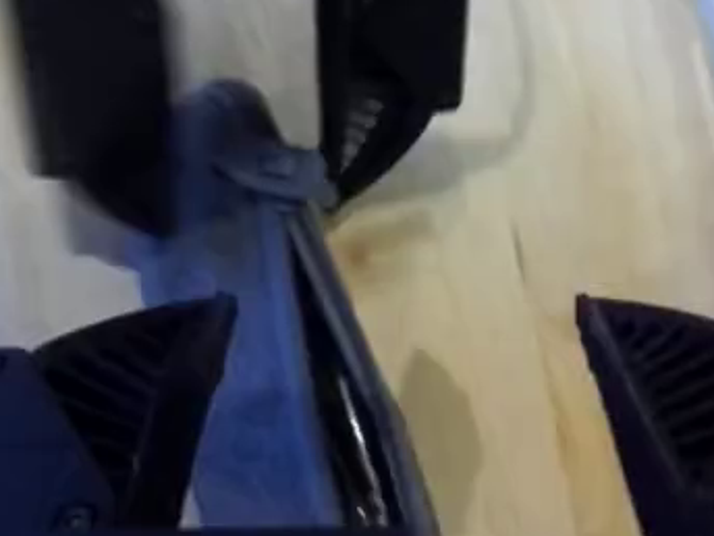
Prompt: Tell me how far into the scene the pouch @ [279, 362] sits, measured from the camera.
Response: The pouch @ [279, 362] appears at a camera distance of 24.7 cm.

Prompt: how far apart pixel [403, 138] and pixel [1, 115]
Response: The distance from pixel [403, 138] to pixel [1, 115] is 17.4 cm.

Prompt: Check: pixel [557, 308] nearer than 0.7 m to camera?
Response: Yes

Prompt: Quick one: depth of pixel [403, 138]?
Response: In camera coordinates, pixel [403, 138] has a depth of 25.5 cm.

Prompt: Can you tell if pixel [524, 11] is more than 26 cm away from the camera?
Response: Yes

